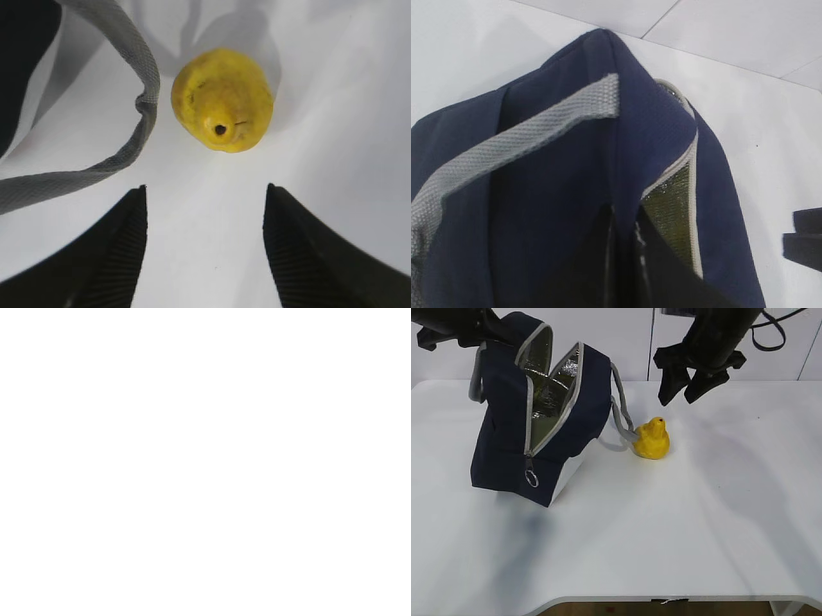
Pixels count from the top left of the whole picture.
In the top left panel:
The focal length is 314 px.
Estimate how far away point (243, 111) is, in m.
0.191
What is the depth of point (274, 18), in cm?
25.7
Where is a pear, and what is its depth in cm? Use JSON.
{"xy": [223, 99], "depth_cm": 18.3}
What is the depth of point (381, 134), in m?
0.242
